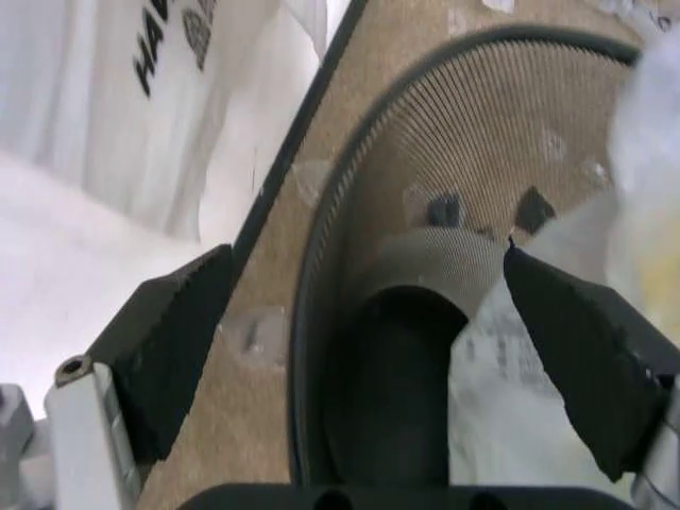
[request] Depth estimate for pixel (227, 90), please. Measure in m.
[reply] about 0.296 m
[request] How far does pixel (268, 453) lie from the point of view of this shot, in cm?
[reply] about 45.3 cm
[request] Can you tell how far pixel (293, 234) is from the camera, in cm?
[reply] about 52.5 cm
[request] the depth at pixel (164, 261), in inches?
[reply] about 12.1 in
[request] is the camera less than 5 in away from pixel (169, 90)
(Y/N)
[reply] N
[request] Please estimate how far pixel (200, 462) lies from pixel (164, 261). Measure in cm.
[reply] about 24.0 cm
